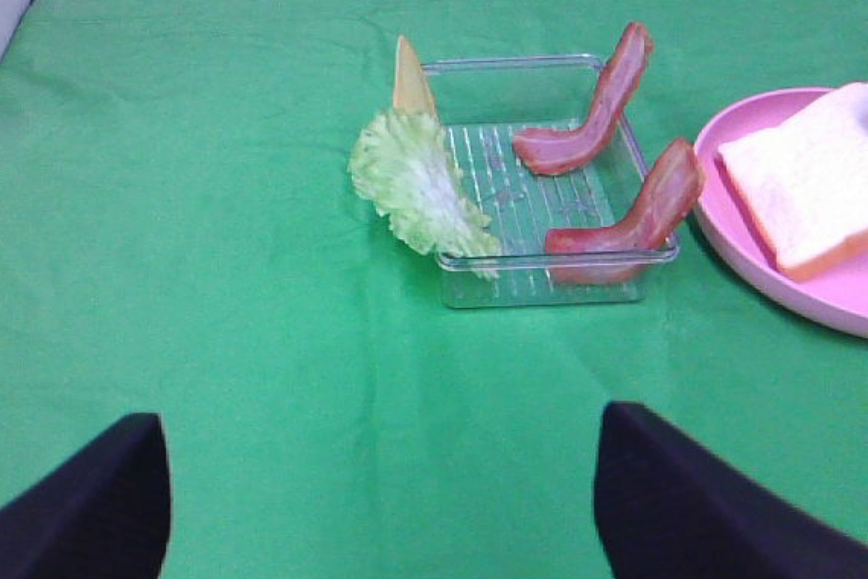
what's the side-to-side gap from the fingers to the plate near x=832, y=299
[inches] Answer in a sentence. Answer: The side offset from the fingertips to the plate near x=832, y=299 works out to 10.6 inches to the right.
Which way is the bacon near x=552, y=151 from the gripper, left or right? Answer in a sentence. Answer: Relative to the end effector, the bacon near x=552, y=151 falls on the right.
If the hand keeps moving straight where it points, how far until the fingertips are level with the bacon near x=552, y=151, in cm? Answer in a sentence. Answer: The bacon near x=552, y=151 lies ahead of the gripper tips, along the gripper axis, by 42.2 centimetres.
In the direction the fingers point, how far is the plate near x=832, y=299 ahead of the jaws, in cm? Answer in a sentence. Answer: Counting only the direction the gripper points, the plate near x=832, y=299 is ahead of the jaw tips by 30.1 centimetres.
